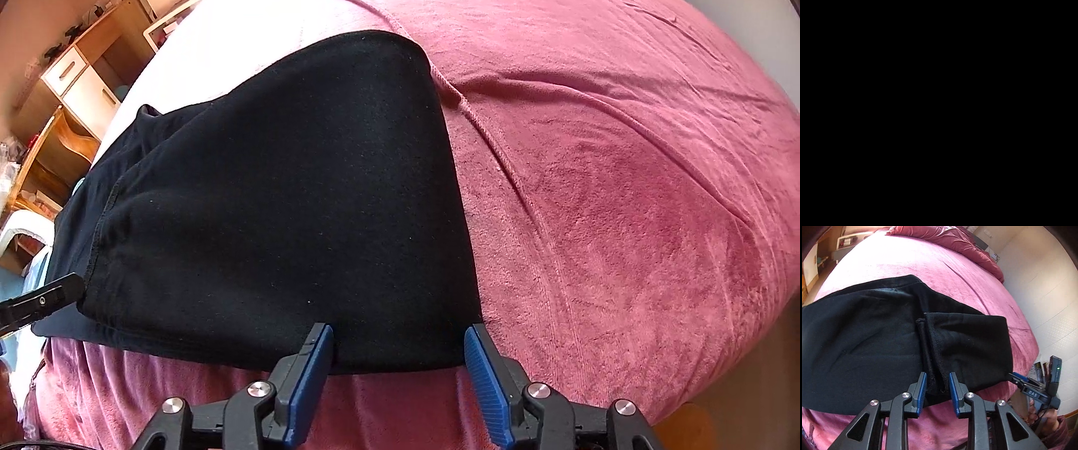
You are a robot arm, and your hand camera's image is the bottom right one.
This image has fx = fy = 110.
What is the true 3D distance from the pants at <871, 338> to the point at <866, 367>? Write numbers in words.
five centimetres
Depth to the point at <893, 292>, please. Write numbers in words.
eighteen centimetres
Which is nearer to us in this shot, the point at <1017, 357> or the pants at <871, 338>?
the pants at <871, 338>
With the point at <866, 367> as zero, what's the depth of the point at <1001, 289>? Write numbers in words.
seventy centimetres
Of the point at <879, 322> and the point at <857, 333>, which has the smaller depth?
the point at <857, 333>
